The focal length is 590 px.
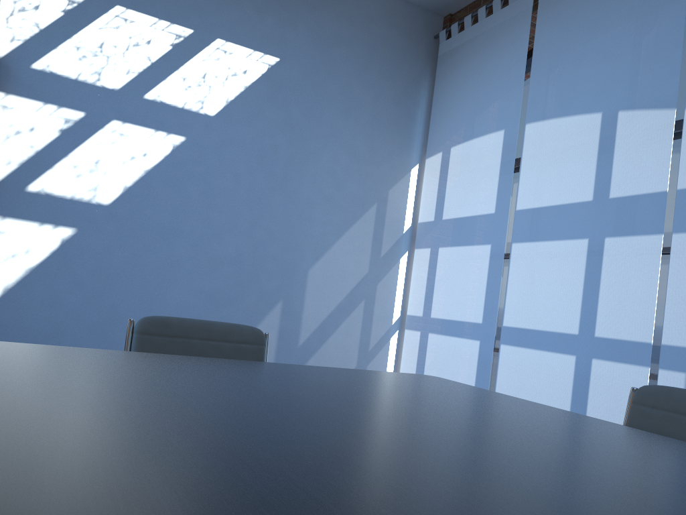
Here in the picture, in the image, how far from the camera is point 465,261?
488 cm

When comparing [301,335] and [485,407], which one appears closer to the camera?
[485,407]

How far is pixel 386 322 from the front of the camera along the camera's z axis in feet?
18.2

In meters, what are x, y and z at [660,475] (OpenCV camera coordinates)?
(0.56, 0.34, 1.04)

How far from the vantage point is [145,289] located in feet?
15.0

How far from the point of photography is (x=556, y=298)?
399 centimetres

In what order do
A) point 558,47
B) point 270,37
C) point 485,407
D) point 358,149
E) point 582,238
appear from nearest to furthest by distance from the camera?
point 485,407, point 582,238, point 558,47, point 270,37, point 358,149

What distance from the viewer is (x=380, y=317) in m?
5.53

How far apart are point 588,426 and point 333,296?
12.6 feet

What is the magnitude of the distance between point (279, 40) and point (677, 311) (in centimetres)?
370

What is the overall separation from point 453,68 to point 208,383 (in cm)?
474

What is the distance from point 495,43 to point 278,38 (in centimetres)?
182

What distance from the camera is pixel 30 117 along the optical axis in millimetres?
4188

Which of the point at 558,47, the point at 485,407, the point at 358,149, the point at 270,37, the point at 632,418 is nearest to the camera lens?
the point at 485,407

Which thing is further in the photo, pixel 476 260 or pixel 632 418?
pixel 476 260

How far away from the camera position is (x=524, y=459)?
3.41 ft

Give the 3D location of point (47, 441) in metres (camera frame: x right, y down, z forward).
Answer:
(-0.38, 0.21, 0.77)

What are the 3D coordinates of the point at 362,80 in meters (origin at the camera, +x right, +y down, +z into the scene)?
(0.17, -1.82, 5.41)

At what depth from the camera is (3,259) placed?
412 centimetres

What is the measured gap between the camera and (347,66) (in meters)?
5.34

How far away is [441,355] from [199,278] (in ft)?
6.88

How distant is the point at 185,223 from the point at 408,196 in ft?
6.97

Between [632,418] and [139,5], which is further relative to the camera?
[139,5]
